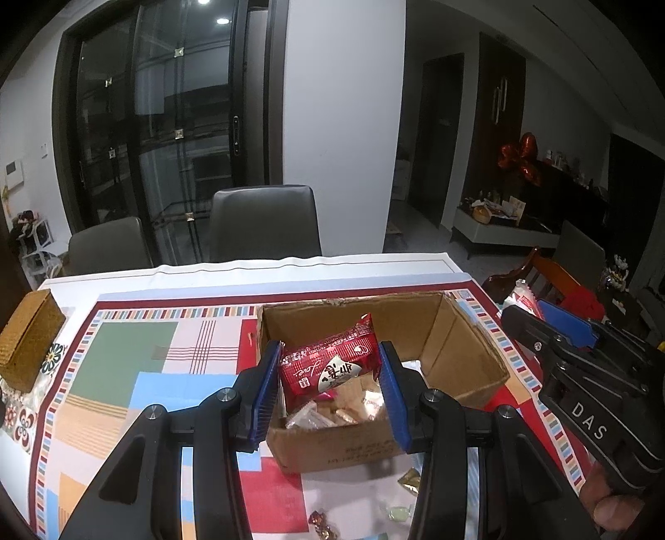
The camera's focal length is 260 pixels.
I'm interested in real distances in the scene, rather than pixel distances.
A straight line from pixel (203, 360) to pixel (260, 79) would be 129.3 centimetres long.
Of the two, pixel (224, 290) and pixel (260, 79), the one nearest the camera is pixel (224, 290).
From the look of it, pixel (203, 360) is 37.0 centimetres from the camera.
